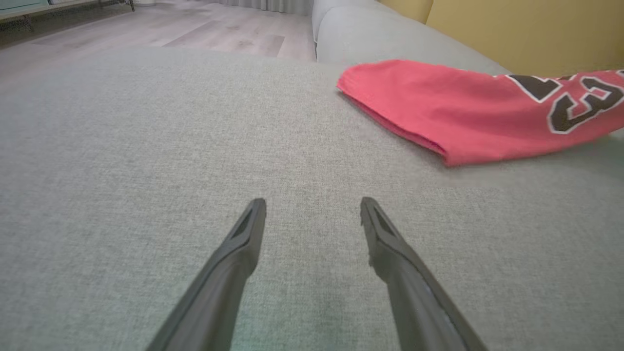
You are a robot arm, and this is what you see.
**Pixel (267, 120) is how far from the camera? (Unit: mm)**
212 millimetres

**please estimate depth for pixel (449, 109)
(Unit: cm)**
23.2 centimetres

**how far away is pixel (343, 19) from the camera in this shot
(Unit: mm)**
944 millimetres

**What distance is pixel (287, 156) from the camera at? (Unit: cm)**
18.2 centimetres

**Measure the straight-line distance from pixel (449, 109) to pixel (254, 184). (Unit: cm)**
20.3 centimetres

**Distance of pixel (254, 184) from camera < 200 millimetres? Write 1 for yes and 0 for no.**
1

